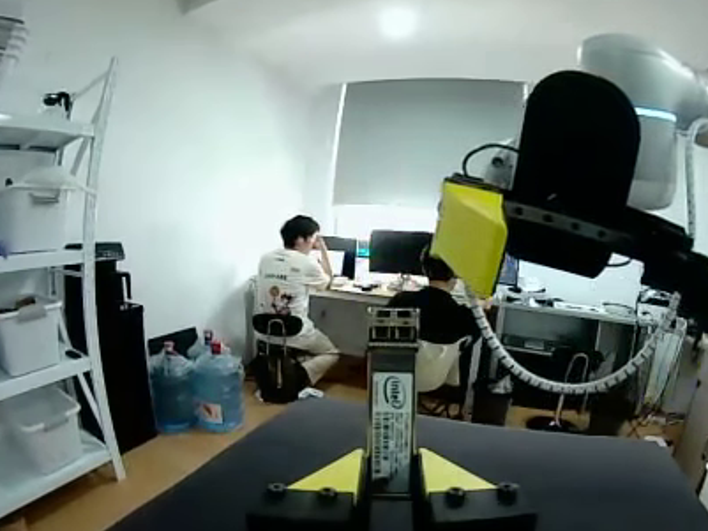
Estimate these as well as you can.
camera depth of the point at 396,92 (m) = 3.1
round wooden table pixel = no round wooden table in view
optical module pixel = 392,394
